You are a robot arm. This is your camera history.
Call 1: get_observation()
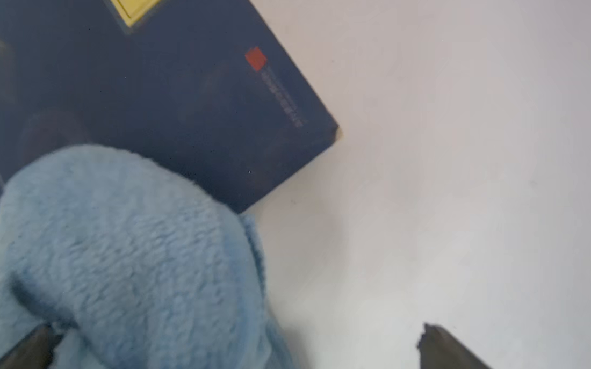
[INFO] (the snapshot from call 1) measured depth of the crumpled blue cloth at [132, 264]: 96 millimeters
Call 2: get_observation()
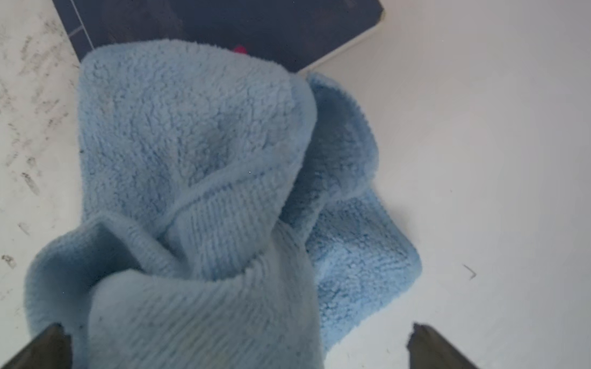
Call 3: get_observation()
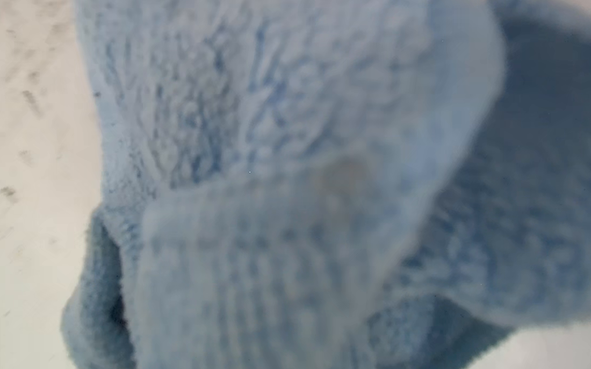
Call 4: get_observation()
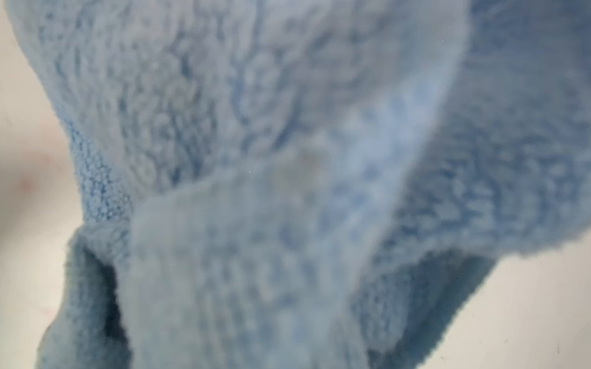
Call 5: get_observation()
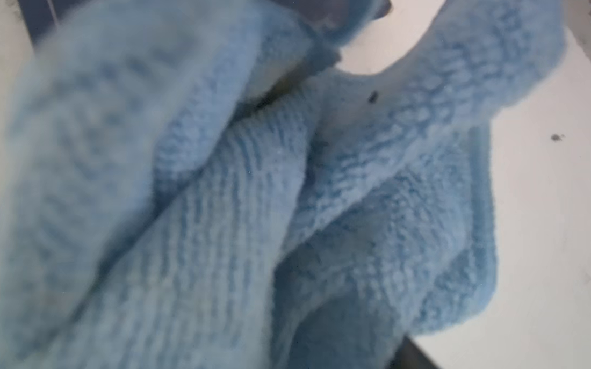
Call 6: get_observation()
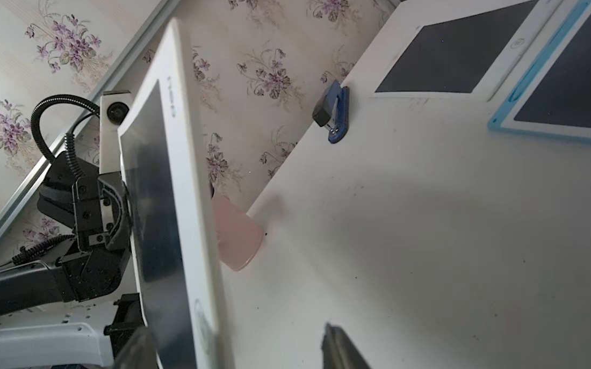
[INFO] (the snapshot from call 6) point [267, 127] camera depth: 828 millimeters
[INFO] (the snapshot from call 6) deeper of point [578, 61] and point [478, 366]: point [578, 61]
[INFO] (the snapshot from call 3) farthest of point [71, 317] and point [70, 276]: point [70, 276]
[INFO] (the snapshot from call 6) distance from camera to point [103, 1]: 645 millimeters
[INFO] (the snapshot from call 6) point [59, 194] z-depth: 378 millimeters
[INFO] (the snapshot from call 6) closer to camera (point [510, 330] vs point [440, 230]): point [510, 330]
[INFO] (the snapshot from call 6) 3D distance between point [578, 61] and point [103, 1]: 737 millimeters
